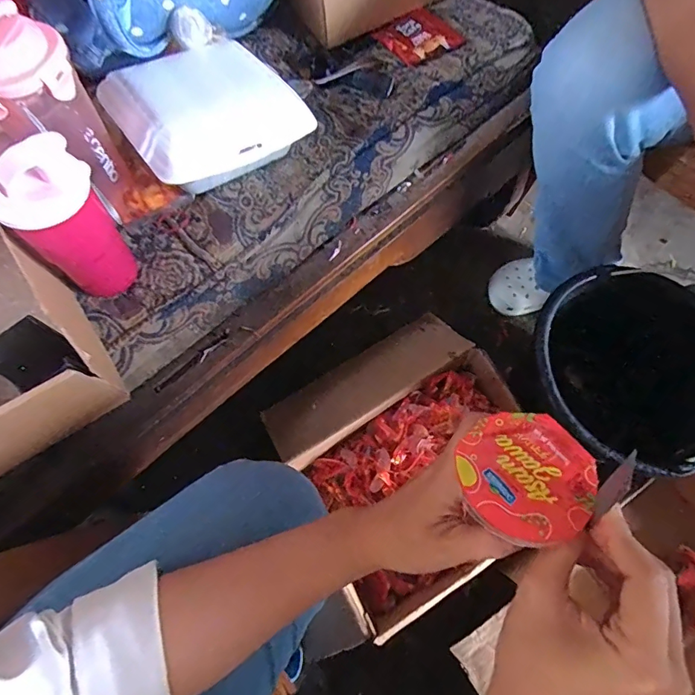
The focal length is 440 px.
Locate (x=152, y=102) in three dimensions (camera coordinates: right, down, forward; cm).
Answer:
(-19.8, -25.0, 46.2)

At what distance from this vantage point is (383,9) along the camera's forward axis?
605mm

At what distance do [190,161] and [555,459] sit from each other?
0.418m

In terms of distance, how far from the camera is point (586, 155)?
0.488 m

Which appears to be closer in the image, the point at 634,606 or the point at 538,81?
the point at 634,606

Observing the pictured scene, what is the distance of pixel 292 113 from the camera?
1.601ft

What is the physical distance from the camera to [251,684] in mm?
313

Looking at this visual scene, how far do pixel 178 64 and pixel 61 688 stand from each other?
568mm

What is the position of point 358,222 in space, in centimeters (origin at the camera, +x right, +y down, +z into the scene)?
(1.4, -15.7, 55.9)

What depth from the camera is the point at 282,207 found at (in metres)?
0.510

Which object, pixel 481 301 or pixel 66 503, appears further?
pixel 481 301

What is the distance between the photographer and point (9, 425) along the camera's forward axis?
0.349 m

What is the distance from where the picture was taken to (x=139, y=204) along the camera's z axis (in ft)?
1.656

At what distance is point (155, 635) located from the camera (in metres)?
0.253

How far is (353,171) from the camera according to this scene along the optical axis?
0.529 meters

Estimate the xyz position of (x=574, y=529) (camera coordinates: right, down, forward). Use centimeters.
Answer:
(11.8, 9.5, 22.4)

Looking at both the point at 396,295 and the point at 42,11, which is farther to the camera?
the point at 396,295

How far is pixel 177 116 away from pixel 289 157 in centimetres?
13.1

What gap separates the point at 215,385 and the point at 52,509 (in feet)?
0.654

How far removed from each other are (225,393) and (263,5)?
50.1cm

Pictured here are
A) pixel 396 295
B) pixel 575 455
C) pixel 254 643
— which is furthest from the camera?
pixel 396 295

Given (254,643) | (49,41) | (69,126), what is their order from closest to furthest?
(254,643) → (49,41) → (69,126)

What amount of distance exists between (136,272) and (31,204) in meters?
0.143
